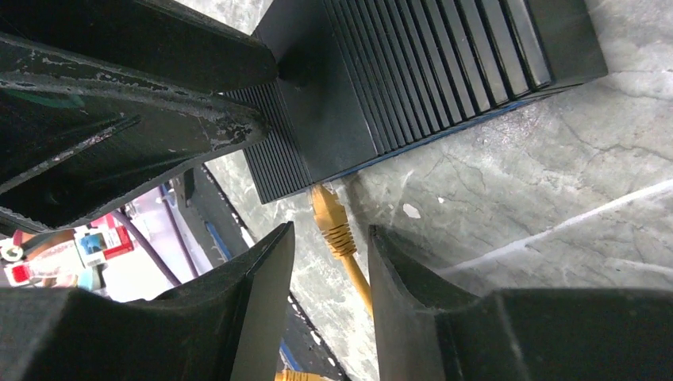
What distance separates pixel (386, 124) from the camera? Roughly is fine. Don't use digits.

Four inches.

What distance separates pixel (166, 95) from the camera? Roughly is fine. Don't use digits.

Four inches.

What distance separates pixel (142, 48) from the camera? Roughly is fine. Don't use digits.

Four inches.

